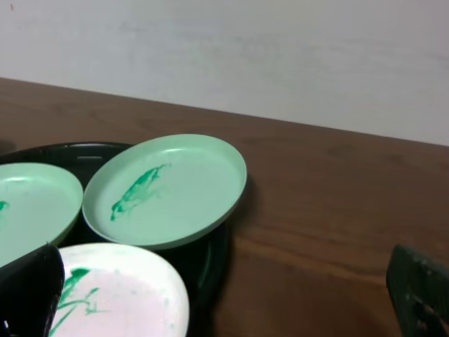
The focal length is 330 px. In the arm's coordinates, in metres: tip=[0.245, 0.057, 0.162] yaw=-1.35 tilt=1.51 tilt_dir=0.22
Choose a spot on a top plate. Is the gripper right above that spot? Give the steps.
Top plate: at (163, 193)
Going straight down, the gripper lands: below the image
Error right in the image ≈ -0.066 m
Error up in the image ≈ 0.242 m
Image right, in the arm's axes = (cos(yaw), sin(yaw)) = (cos(-1.35), sin(-1.35)) = (0.219, -0.976)
Image up, in the arm's axes = (-sin(yaw), cos(yaw)) = (0.976, 0.219)
Move = error right × image right + error up × image up = -0.066 × (0.219, -0.976) + 0.242 × (0.976, 0.219) = (0.222, 0.117) m
Target = tip + move = (0.245, 0.057) + (0.222, 0.117) = (0.467, 0.174) m
Distance to move = √(0.222² + 0.117²) = 0.251 m
Lined up (within 0.02 m)? 0.251 ≥ 0.02, so no
